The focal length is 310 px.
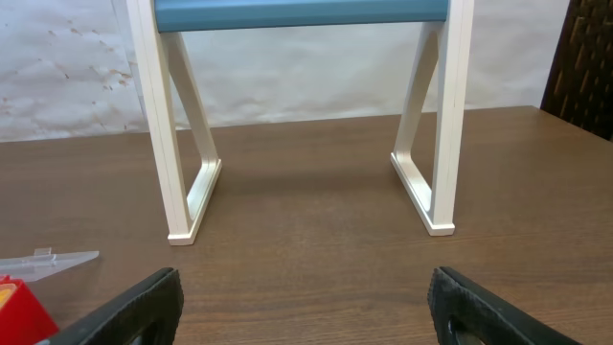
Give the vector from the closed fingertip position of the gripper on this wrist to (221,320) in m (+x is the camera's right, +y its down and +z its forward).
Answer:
(-0.071, 0.093, 0.166)

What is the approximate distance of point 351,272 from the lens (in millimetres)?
304

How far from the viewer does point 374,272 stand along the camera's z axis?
0.993 feet

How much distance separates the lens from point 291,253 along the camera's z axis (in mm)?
327

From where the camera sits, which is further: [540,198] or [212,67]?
[212,67]

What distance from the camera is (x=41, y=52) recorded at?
0.523m

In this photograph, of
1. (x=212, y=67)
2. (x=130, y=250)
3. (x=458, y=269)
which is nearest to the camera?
(x=458, y=269)

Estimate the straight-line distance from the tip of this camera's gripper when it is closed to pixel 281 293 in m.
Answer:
0.204

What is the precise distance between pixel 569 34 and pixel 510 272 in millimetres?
549

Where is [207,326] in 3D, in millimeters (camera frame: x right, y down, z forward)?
(-81, 127, 261)

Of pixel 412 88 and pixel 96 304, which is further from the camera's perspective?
pixel 412 88

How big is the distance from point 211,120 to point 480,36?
0.529 metres

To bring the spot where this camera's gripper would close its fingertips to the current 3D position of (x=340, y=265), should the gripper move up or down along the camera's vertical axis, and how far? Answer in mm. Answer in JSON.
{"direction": "down", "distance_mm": 60}

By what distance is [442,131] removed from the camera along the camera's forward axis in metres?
0.304

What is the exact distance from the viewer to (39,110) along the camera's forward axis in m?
0.568

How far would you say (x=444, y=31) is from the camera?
0.935 feet

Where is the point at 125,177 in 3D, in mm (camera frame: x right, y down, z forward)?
(-266, 4, 464)

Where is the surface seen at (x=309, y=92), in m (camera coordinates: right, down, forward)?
(0.010, -0.158, 0.602)

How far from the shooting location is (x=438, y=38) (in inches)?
13.44

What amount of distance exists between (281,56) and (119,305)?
1.811 feet

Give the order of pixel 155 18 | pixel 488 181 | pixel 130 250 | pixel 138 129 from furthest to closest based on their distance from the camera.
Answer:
pixel 138 129, pixel 488 181, pixel 130 250, pixel 155 18

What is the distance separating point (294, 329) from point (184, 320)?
0.312 ft

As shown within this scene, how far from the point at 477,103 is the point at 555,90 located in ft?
0.516

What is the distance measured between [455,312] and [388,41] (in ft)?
1.891

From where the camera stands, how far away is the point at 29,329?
234 millimetres

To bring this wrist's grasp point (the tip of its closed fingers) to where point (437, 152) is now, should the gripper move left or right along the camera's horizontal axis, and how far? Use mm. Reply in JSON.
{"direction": "right", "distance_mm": 133}

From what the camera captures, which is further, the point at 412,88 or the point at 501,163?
the point at 501,163
